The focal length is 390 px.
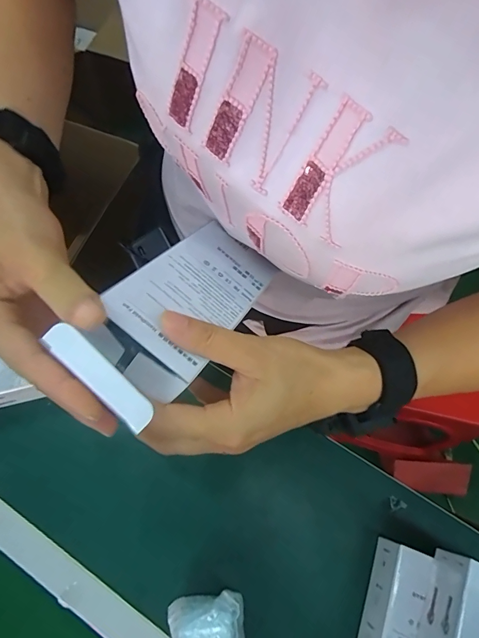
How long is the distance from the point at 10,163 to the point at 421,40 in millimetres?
223

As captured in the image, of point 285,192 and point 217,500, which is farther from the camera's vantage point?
point 217,500

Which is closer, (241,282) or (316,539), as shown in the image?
(241,282)

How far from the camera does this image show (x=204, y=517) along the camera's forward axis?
1.675 ft

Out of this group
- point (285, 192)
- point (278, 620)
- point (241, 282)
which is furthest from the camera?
point (278, 620)

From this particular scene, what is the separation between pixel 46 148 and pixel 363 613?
1.851 feet

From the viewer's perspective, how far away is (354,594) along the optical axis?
473mm

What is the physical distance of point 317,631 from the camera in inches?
18.31

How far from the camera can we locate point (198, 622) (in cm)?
40.0

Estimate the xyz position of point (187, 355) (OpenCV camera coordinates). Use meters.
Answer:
(-0.030, 0.021, 0.226)

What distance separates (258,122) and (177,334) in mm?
116

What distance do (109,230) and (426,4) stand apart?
0.901m

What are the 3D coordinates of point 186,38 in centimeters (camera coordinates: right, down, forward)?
(-2.3, -12.3, 17.0)

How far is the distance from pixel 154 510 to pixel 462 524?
433 millimetres

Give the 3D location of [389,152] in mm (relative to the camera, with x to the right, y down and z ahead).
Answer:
(60, -67, 155)

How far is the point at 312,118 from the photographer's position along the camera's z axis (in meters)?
0.173

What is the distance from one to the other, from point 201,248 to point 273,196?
11.2 centimetres

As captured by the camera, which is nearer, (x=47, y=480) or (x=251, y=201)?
(x=251, y=201)

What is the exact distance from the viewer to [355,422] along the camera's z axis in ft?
0.957

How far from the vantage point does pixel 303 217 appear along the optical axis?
0.187m

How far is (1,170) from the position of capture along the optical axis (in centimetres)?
22.5

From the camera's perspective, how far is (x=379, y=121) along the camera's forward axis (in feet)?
0.514

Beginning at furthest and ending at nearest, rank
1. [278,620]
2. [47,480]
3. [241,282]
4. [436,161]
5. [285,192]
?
[47,480]
[278,620]
[241,282]
[285,192]
[436,161]
